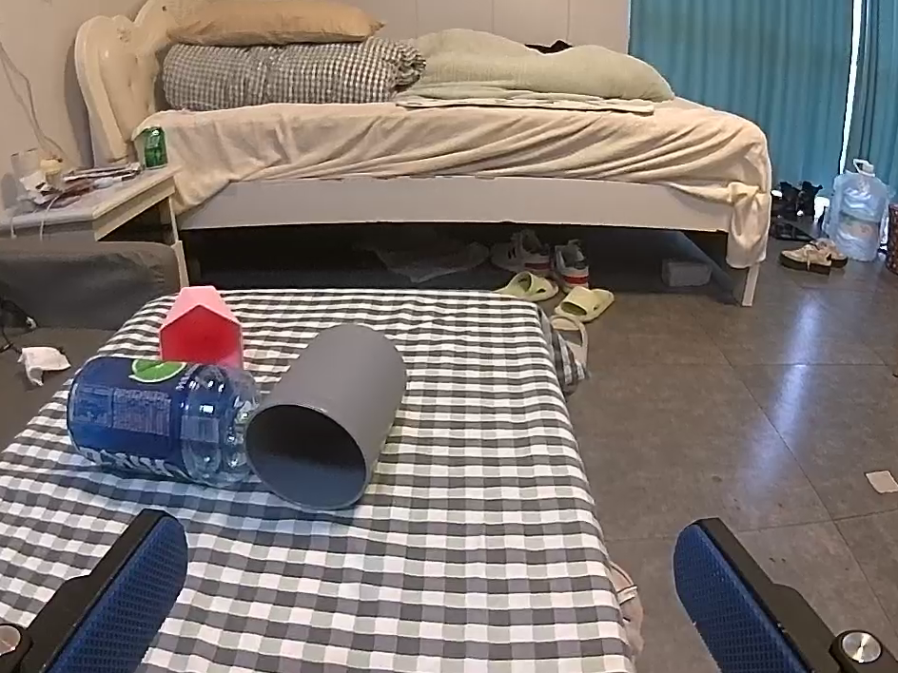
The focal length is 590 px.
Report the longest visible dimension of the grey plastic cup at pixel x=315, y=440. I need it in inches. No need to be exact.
5 in
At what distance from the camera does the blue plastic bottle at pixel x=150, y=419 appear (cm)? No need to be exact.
30 cm
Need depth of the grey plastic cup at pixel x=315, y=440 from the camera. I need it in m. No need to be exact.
0.34 m
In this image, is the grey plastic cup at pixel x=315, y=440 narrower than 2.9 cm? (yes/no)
No
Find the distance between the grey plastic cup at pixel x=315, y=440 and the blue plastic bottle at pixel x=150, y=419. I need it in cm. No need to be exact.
10 cm
